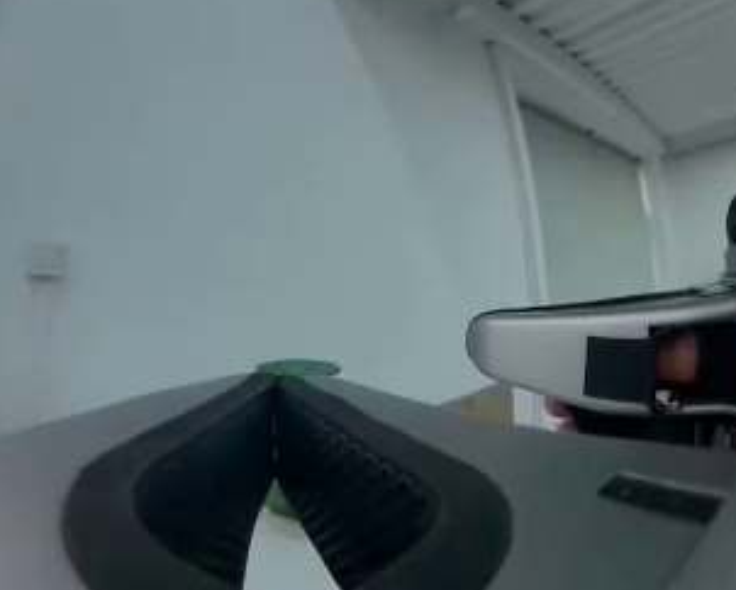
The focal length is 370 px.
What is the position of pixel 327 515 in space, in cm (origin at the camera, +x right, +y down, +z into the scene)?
(-0.8, 6.0, 9.9)

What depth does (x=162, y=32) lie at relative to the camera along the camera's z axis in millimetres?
739

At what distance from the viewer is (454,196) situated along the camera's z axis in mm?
1505

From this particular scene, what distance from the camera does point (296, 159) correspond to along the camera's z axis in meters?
1.03

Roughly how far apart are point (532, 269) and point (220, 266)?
152.3cm

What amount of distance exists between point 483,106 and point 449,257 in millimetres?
861

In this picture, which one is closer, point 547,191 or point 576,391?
point 576,391

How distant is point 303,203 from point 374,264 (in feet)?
1.04

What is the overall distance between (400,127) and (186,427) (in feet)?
4.64

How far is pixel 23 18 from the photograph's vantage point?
491 mm

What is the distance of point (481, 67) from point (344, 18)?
0.92 m

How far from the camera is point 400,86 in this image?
1331 mm

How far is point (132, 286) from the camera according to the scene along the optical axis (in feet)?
2.50

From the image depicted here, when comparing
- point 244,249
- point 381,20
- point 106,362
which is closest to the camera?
point 106,362

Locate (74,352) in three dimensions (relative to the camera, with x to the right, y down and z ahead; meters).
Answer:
(-0.645, 0.170, 0.686)

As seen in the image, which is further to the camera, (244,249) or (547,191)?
(547,191)

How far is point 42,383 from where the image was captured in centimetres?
64.3

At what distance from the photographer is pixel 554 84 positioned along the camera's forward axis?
7.636 feet

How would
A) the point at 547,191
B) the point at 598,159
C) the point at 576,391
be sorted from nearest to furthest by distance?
the point at 576,391 < the point at 547,191 < the point at 598,159

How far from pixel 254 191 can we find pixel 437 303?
2.612 ft

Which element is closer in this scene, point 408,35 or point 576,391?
point 576,391

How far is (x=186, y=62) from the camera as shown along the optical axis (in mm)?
794

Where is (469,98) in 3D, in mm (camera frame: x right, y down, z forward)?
(529, -909, 1633)
